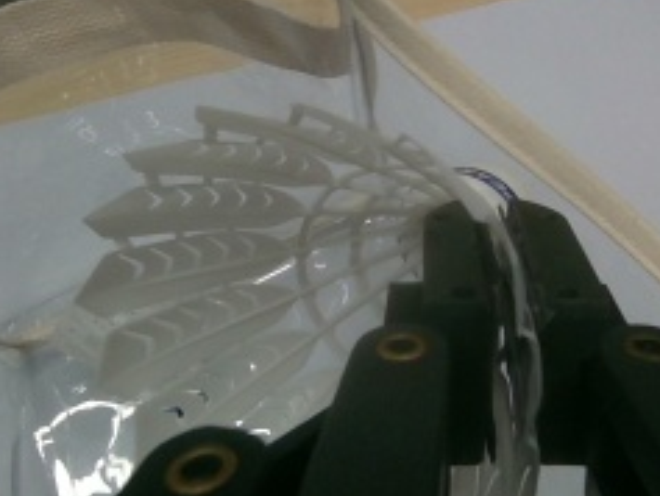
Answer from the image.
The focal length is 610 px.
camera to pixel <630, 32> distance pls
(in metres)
0.414 metres
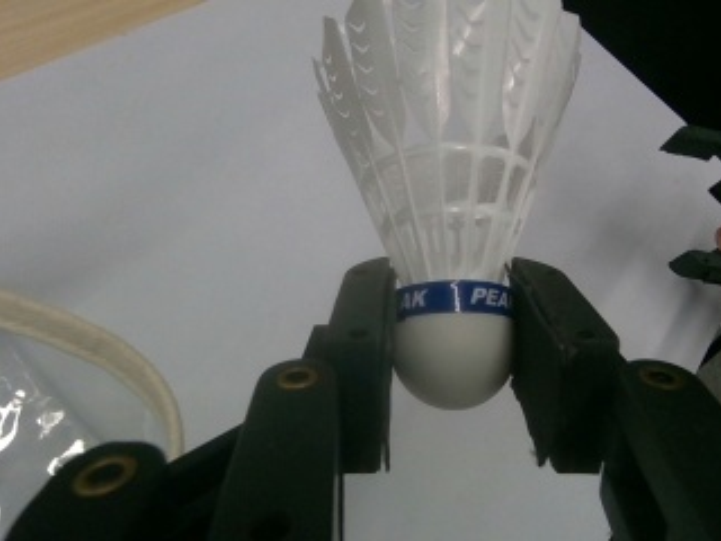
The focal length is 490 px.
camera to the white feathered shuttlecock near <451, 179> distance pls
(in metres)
0.079 metres
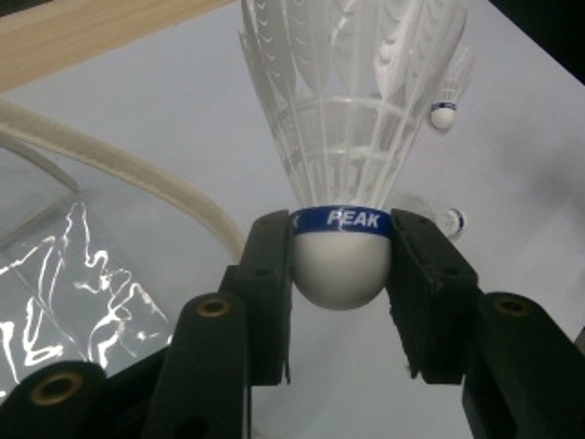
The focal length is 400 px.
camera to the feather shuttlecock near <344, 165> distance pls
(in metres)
0.090 metres
